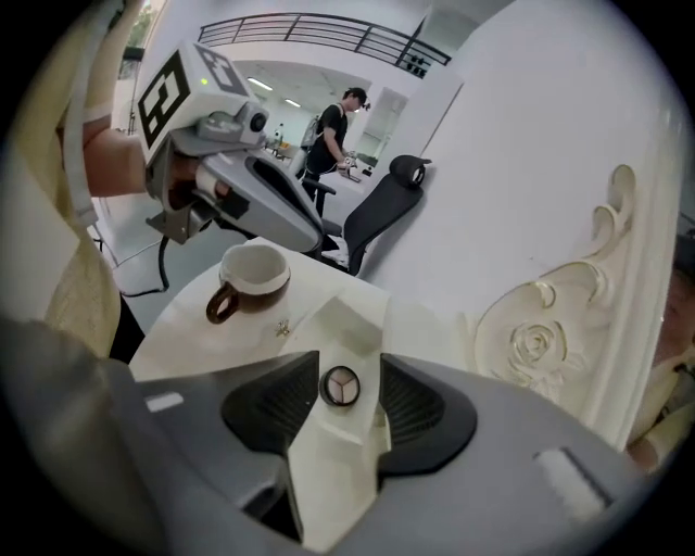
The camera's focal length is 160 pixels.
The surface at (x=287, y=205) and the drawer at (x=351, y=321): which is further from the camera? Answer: The drawer at (x=351, y=321)
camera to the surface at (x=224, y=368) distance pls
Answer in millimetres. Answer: 150 mm
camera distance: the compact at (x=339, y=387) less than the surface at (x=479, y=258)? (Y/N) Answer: Y
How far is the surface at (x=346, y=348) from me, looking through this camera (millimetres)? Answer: 233 mm
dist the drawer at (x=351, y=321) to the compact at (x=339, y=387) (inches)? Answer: 3.4 in
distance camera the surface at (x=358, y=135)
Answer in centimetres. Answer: 236.9 cm
